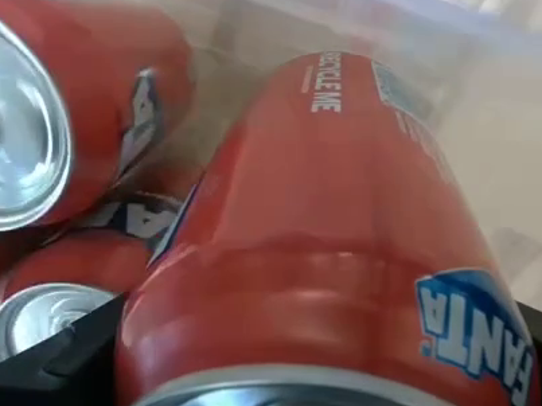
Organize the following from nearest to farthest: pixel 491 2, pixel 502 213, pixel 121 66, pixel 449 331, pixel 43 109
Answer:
pixel 449 331, pixel 43 109, pixel 121 66, pixel 491 2, pixel 502 213

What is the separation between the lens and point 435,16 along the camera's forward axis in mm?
202

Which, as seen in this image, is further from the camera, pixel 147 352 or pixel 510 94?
pixel 510 94

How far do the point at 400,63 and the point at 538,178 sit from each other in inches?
3.73

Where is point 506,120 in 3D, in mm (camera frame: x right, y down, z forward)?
(116, -41, 216)

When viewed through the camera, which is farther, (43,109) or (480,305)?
(43,109)

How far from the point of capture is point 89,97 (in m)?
0.110

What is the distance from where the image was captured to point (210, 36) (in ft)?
0.694

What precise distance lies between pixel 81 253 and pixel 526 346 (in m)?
0.119

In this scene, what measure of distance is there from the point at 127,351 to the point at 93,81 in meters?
0.074

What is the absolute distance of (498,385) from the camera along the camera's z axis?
0.201ft

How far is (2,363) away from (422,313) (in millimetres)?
60

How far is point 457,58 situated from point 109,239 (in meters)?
0.176

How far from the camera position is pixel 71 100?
0.105 m

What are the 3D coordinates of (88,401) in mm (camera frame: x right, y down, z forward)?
(-26, 29, 62)

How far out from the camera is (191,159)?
0.233 meters

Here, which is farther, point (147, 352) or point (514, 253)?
point (514, 253)

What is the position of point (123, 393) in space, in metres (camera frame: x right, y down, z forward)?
(-0.023, 0.029, 0.065)

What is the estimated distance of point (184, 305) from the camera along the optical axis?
63mm

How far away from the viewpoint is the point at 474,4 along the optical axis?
199 mm

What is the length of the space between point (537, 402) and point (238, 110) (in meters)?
0.184

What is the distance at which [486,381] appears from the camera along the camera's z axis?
0.196 feet

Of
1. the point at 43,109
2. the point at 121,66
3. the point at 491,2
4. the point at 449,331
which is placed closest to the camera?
the point at 449,331
